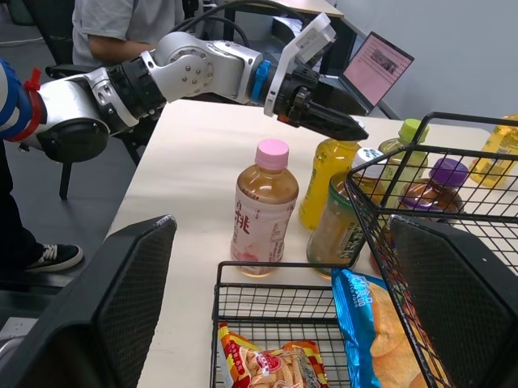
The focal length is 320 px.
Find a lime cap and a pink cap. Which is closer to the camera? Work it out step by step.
Lime cap: at (410, 124), depth ≈ 34.5 cm
Pink cap: at (272, 153), depth ≈ 27.7 cm
Depths: 27.7 < 34.5
Closer to the camera: pink cap
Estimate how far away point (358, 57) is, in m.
1.120
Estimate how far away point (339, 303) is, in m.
0.253
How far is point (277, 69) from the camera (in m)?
0.330
